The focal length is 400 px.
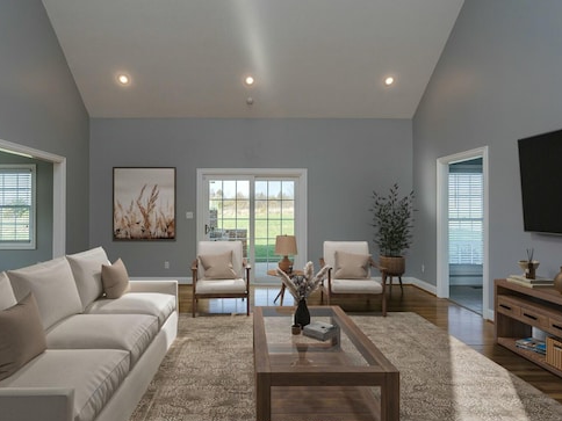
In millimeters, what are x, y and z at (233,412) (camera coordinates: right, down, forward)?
(-305, 1290, 2527)

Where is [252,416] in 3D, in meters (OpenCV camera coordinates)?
(-0.18, 1.29, 2.49)

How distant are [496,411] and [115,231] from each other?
230 inches

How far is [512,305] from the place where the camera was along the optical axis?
3.81 metres

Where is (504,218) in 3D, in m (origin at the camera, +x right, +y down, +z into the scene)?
(2.47, 0.09, 4.64)

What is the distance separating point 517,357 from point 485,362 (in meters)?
0.38

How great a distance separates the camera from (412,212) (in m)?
6.98

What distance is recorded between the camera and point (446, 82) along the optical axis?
5.90 meters

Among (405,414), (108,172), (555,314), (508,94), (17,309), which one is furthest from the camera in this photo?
(108,172)

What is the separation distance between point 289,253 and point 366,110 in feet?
10.4

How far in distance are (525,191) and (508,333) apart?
1405 millimetres

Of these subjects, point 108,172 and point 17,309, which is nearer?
point 17,309

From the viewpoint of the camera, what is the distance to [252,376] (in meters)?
3.08

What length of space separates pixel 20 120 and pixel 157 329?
3193mm

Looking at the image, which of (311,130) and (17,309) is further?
(311,130)

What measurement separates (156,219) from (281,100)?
2900mm

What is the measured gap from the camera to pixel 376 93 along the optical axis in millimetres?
6558

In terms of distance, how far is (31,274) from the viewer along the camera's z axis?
2634 millimetres

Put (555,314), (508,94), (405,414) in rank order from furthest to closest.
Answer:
(508,94), (555,314), (405,414)

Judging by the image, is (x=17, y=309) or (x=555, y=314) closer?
(x=17, y=309)

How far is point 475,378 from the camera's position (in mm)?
3177

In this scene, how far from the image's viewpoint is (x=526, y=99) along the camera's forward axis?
4.23 metres

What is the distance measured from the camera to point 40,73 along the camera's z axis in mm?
4925
